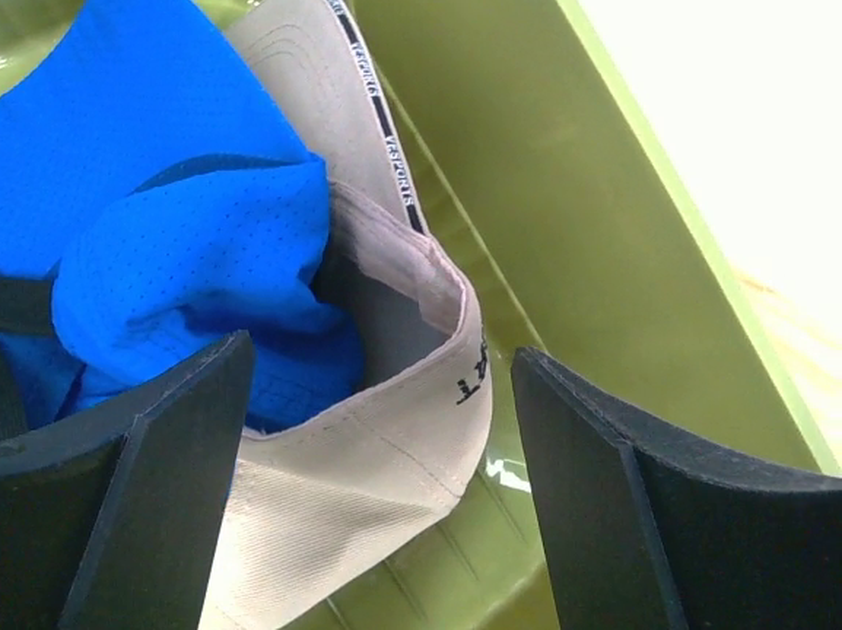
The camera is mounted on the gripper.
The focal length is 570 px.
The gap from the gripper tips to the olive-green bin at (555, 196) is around 3.9 inches.
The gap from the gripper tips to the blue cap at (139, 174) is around 5.3 inches.
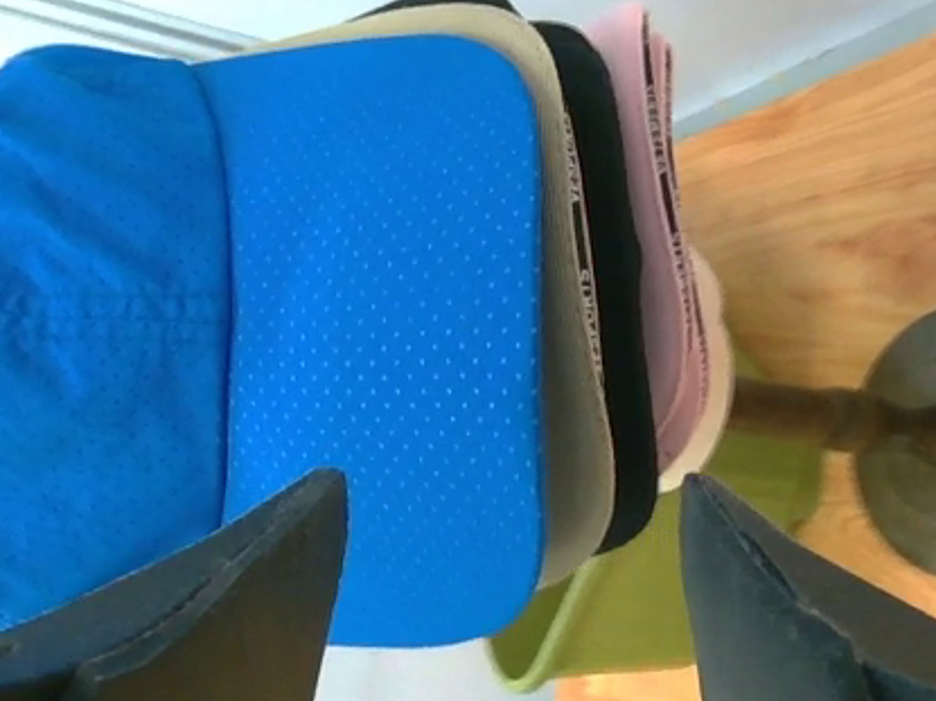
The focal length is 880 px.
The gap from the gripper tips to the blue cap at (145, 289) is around 4.4 inches.
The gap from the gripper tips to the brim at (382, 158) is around 3.6 inches.
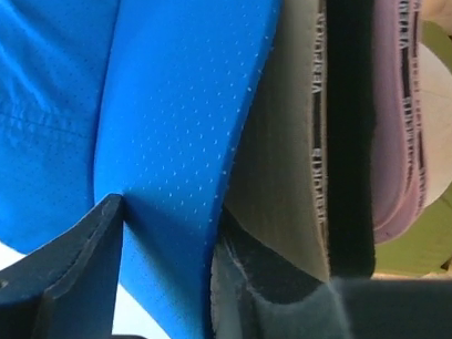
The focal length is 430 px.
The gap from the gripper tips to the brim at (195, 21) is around 2.4 inches.
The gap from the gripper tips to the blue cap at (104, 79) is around 2.3 inches.
